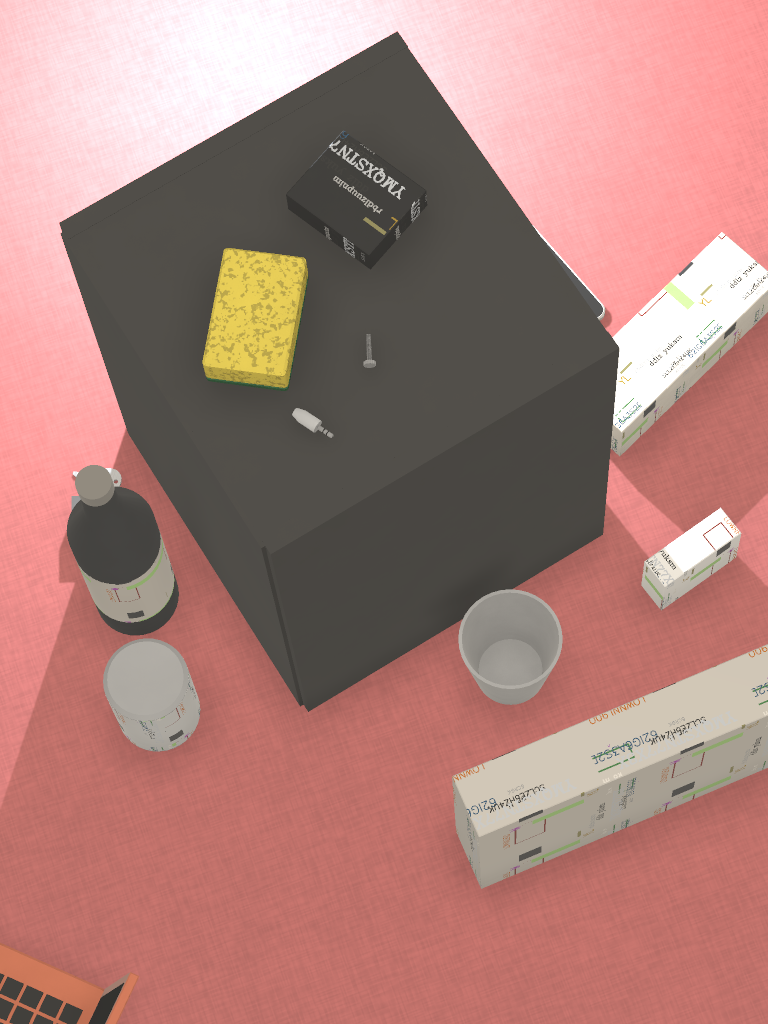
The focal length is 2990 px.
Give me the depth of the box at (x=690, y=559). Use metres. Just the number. 2.63
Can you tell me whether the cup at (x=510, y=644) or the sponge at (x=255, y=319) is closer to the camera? sponge
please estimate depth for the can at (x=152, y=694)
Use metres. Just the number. 2.57
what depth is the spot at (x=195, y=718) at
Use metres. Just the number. 2.65
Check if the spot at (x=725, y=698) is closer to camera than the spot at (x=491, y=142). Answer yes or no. Yes.
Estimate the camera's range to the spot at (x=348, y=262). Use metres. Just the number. 2.33
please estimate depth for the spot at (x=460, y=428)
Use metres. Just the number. 2.28
